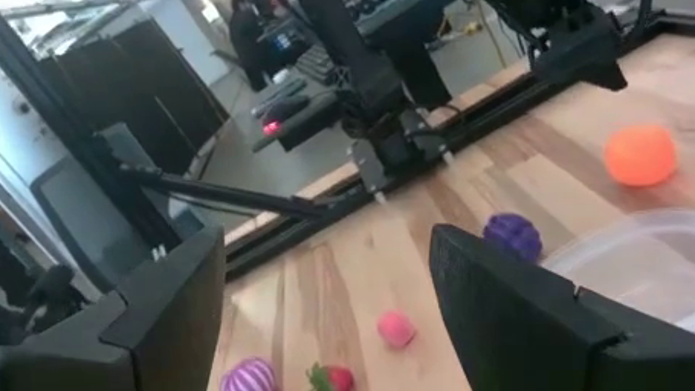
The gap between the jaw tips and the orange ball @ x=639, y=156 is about 0.436 m.
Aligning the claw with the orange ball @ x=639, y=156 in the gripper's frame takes 0.299 m to the right and 0.092 m down.
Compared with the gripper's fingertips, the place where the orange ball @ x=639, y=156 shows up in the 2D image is higher.
